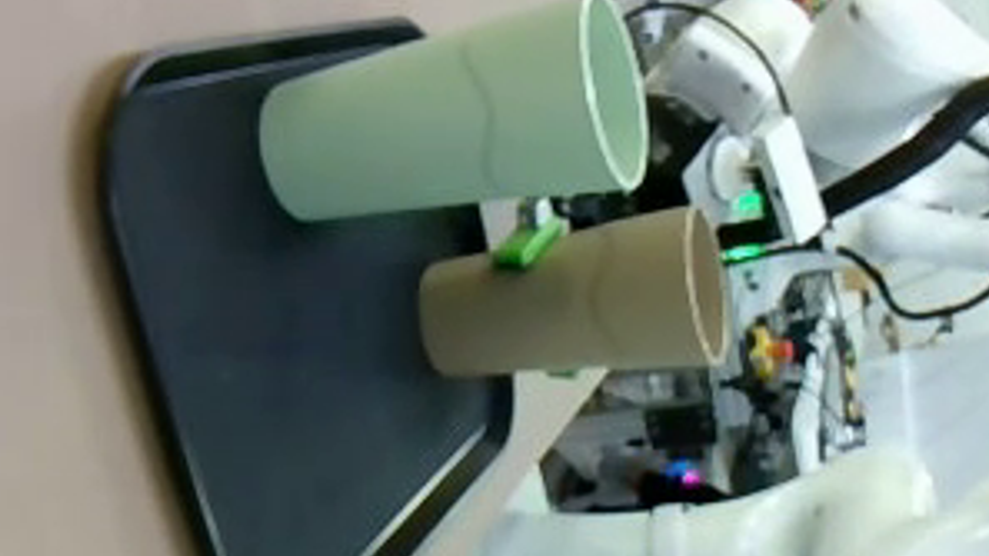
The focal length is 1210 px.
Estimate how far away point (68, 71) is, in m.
0.407
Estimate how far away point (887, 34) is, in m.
0.734
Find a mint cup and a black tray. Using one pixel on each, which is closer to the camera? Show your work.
Mint cup: at (524, 104), depth ≈ 47.5 cm
Black tray: at (324, 451), depth ≈ 55.4 cm
Comparison: 47.5 < 55.4
Closer: mint cup
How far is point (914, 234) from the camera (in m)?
2.335
